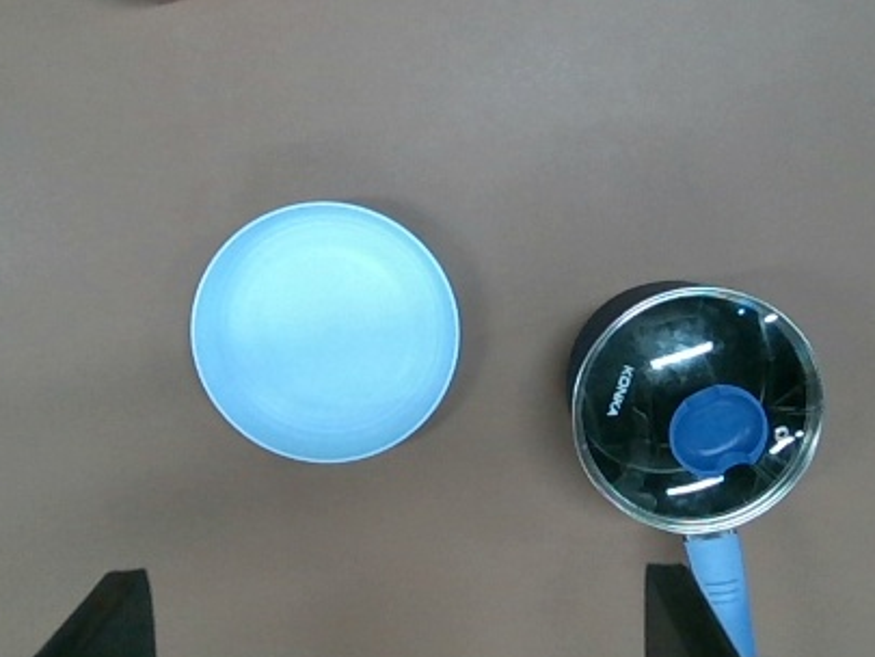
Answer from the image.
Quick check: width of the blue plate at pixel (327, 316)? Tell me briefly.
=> Roughly 20.0 centimetres.
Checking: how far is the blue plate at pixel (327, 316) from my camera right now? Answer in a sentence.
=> It's 64.9 centimetres away.
